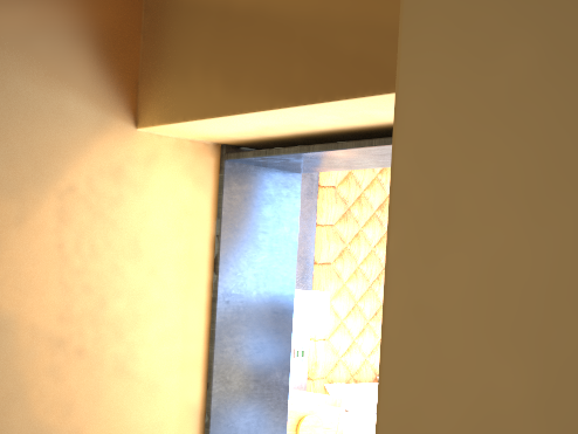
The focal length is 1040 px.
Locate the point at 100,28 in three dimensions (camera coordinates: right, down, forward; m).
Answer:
(-0.94, -0.93, 5.32)

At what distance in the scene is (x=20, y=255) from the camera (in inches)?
196

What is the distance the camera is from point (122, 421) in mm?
5339

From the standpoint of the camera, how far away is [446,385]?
30.0 inches

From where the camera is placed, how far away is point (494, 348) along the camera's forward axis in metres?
0.73

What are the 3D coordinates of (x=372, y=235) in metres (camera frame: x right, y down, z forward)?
(0.66, 0.15, 8.24)

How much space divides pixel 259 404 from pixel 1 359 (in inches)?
63.2

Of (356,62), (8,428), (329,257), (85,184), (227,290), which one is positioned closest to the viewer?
(356,62)

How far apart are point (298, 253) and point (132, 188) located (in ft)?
8.30

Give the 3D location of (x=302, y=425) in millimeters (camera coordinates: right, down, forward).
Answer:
(89, 1389, 6837)

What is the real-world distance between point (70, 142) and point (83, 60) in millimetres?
413

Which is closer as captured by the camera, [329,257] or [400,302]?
[400,302]

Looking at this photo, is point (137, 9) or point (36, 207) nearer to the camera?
point (36, 207)

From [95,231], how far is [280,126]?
107 centimetres

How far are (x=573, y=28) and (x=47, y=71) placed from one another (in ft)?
15.2

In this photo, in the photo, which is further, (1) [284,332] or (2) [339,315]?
(2) [339,315]

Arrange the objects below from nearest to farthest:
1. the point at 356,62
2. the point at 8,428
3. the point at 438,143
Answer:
1. the point at 438,143
2. the point at 356,62
3. the point at 8,428

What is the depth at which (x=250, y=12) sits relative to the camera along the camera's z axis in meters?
4.84

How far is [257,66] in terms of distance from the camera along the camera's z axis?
4.76 m

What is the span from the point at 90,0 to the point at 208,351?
194 centimetres

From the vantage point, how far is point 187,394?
5.62 metres

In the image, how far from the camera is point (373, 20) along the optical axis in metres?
4.24

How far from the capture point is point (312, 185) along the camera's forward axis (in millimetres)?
7865
